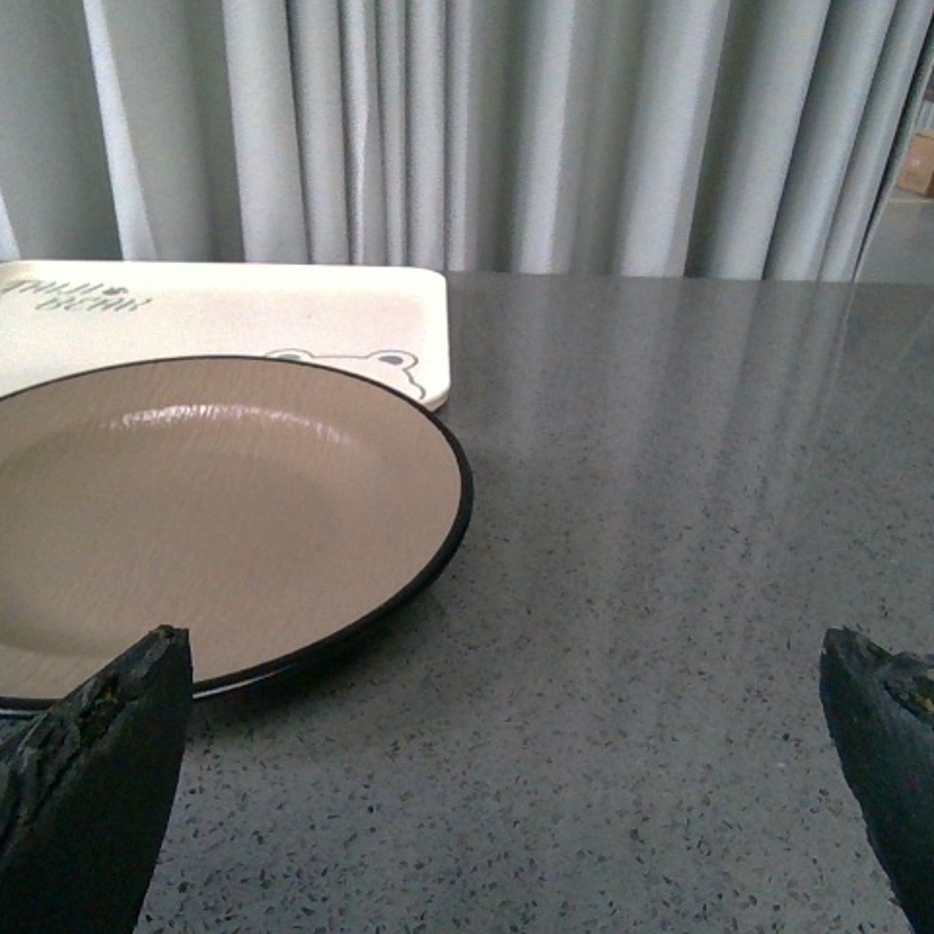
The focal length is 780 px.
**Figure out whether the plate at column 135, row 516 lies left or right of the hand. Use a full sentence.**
To line up with the plate at column 135, row 516, the gripper must shift left.

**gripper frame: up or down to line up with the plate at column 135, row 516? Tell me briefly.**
Go down.

